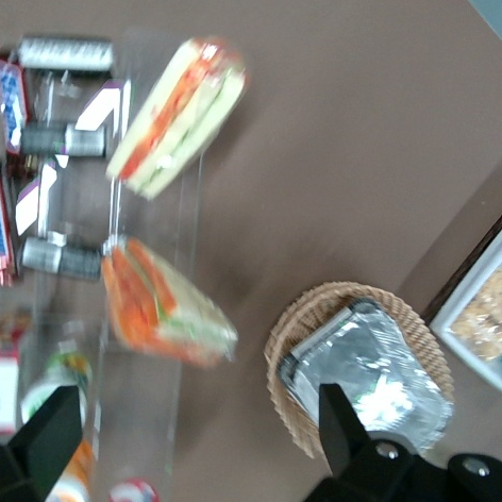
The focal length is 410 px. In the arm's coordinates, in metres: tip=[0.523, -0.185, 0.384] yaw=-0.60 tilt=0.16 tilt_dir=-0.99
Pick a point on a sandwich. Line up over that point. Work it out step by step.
Sandwich: pixel (189, 102)
Where the gripper would land: (178, 233)
Offset right in the image: about 0.008 m
Offset up in the image: about 0.129 m
Image right, in the arm's axes = (cos(yaw), sin(yaw)) = (cos(-0.60), sin(-0.60)) = (0.825, -0.565)
Image up, in the arm's axes = (-sin(yaw), cos(yaw)) = (0.565, 0.825)
Move = offset right * image right + offset up * image up = 0.008 * (0.825, -0.565) + 0.129 * (0.565, 0.825) = (0.079, 0.102) m
New position = tip + move = (0.523, -0.185) + (0.079, 0.102) = (0.602, -0.083) m
Length of the move = sqrt(0.079^2 + 0.102^2) = 0.129 m
Already lined up (within 0.02 m)? 0.129 >= 0.02, so no
